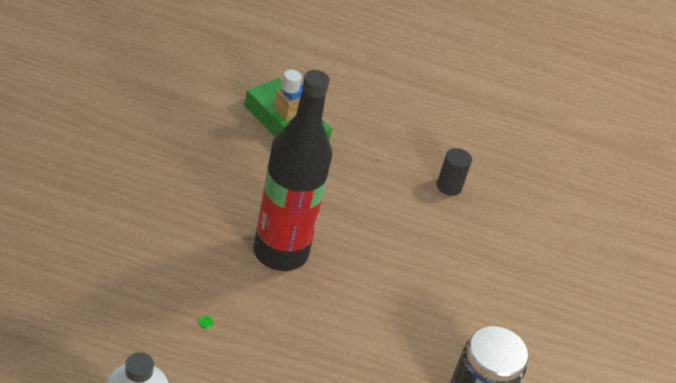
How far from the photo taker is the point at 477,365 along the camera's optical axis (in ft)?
4.541

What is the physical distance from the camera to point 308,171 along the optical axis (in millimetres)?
1443

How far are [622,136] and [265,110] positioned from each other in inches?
22.84

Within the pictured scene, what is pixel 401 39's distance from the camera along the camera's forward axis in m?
1.972

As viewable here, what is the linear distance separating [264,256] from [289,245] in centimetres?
4.7

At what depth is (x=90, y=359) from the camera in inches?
55.91

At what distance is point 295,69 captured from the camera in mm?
1870

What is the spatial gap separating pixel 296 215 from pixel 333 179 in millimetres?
223

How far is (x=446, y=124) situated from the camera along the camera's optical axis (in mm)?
1838

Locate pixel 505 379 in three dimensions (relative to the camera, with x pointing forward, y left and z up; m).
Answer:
(1.384, -0.194, -0.218)

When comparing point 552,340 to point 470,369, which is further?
point 552,340

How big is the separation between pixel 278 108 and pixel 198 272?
0.311m

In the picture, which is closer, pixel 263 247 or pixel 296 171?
pixel 296 171

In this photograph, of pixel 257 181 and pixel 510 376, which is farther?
pixel 257 181

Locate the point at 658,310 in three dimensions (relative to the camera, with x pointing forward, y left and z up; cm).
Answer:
(163.7, -44.1, -16.4)

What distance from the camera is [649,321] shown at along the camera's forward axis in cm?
162.0

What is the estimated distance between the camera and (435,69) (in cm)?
193.0

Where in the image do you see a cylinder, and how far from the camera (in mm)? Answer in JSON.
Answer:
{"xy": [453, 171], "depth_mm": 1695}
